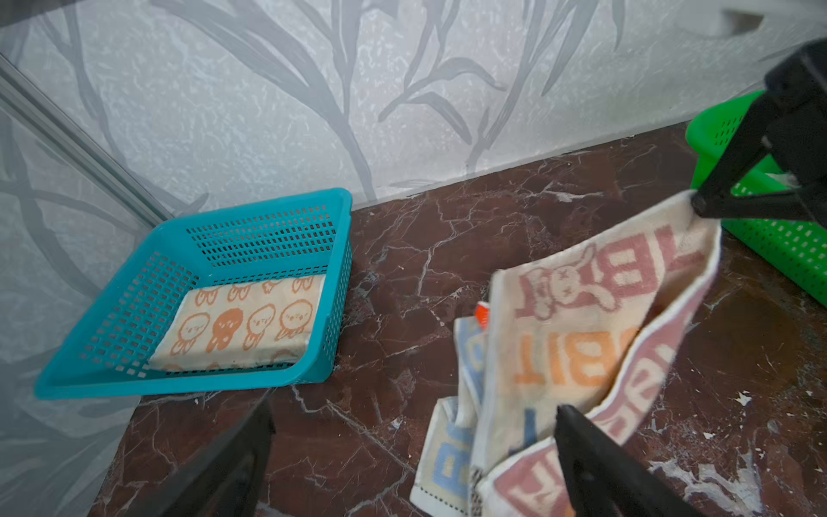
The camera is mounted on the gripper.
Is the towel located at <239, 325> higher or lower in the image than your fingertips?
In the image, the towel located at <239, 325> appears higher than the fingertips.
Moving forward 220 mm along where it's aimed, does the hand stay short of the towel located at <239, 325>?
yes
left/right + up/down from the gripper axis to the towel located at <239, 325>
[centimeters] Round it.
In the gripper's frame, pointing the fingers straight at the towel located at <239, 325> calls for a shift of 25 cm to the left and 19 cm down.
